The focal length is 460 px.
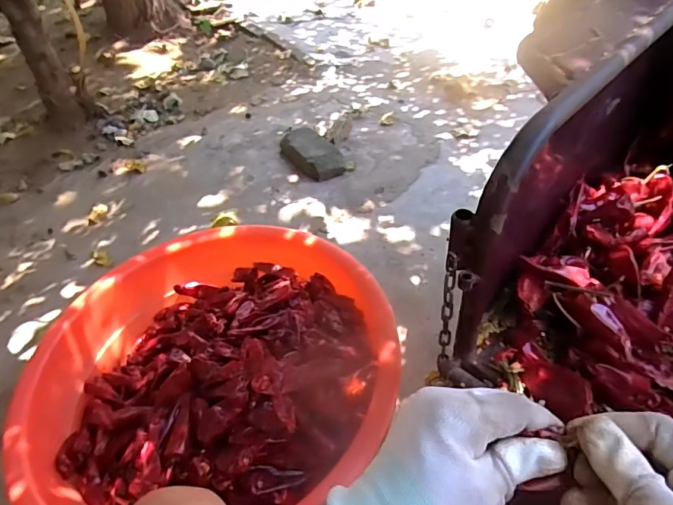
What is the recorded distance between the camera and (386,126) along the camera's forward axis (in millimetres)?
1554

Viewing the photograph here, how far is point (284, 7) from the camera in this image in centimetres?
239.7

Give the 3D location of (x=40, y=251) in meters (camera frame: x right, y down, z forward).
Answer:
(-0.783, -0.003, 1.205)

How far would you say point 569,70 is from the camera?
0.381m

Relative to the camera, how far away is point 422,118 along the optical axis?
5.202ft

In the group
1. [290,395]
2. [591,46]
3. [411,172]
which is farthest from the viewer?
[411,172]

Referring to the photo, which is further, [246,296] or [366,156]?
[366,156]

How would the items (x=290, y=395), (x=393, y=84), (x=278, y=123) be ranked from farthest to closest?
(x=393, y=84) > (x=278, y=123) > (x=290, y=395)

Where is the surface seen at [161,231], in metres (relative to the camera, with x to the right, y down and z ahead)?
(-0.466, -0.056, 1.215)

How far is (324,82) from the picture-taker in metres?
1.786

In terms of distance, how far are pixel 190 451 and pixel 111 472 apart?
0.544 feet

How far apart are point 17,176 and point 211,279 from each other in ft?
2.994

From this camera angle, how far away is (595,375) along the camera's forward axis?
1.294 ft

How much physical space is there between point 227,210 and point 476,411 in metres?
1.061

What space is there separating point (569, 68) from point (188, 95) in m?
1.635

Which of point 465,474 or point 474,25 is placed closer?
point 465,474

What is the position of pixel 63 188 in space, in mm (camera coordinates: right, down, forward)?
(-826, -193, 1378)

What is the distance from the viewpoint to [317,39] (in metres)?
2.049

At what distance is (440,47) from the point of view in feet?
6.155

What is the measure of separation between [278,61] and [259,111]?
0.385 meters

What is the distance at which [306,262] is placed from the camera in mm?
877

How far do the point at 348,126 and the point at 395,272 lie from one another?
60.4 cm

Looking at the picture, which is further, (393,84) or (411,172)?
(393,84)
